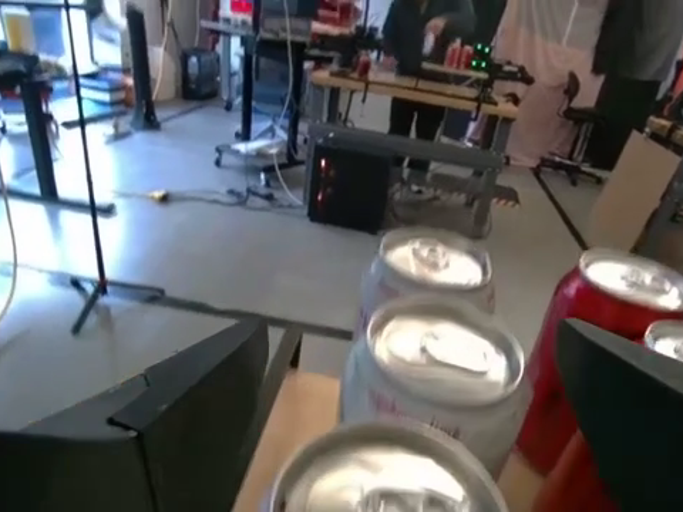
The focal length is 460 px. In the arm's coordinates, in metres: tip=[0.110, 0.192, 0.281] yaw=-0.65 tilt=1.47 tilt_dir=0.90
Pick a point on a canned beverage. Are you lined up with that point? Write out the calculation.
Canned beverage: at (433, 374)
Spot straight below the gripper: (388, 447)
Offset right in the picture ~ 0.015 m
Offset up in the picture ~ 0.028 m
Picture right, in the arm's axes = (cos(yaw), sin(yaw)) = (cos(-0.65), sin(-0.65)) = (0.796, -0.605)
Picture up, in the arm's axes = (-sin(yaw), cos(yaw)) = (0.605, 0.796)
Move = offset right * picture right + offset up * picture up = 0.015 * (0.796, -0.605) + 0.028 * (0.605, 0.796) = (0.029, 0.013) m
New position = tip + move = (0.110, 0.192) + (0.029, 0.013) = (0.139, 0.205) m
Distance to move = sqrt(0.029**2 + 0.013**2) = 0.032 m
Lined up (within 0.02 m)? 0.032 >= 0.02, so no
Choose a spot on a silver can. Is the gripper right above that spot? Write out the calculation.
Silver can: at (379, 467)
Spot straight below the gripper: (388, 447)
Offset right in the picture ~ -0.003 m
Offset up in the picture ~ -0.006 m
Picture right, in the arm's axes = (cos(yaw), sin(yaw)) = (cos(-0.65), sin(-0.65)) = (0.796, -0.605)
Picture up, in the arm's axes = (-sin(yaw), cos(yaw)) = (0.605, 0.796)
Move = offset right * picture right + offset up * picture up = -0.003 * (0.796, -0.605) + (-0.006) * (0.605, 0.796) = (-0.006, -0.003) m
New position = tip + move = (0.110, 0.192) + (-0.006, -0.003) = (0.104, 0.189) m
Distance to move = sqrt((-0.006)**2 + (-0.003)**2) = 0.007 m
Lined up (within 0.02 m)? 0.007 < 0.02, so yes
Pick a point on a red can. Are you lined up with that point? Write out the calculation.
Red can: at (622, 292)
Spot straight below the gripper: (388, 447)
Offset right in the picture ~ 0.112 m
Offset up in the picture ~ 0.096 m
Picture right, in the arm's axes = (cos(yaw), sin(yaw)) = (cos(-0.65), sin(-0.65)) = (0.796, -0.605)
Picture up, in the arm's axes = (-sin(yaw), cos(yaw)) = (0.605, 0.796)
Move = offset right * picture right + offset up * picture up = 0.112 * (0.796, -0.605) + 0.096 * (0.605, 0.796) = (0.147, 0.009) m
New position = tip + move = (0.110, 0.192) + (0.147, 0.009) = (0.257, 0.201) m
Distance to move = sqrt(0.147**2 + 0.009**2) = 0.147 m
Lined up (within 0.02 m)? 0.147 >= 0.02, so no
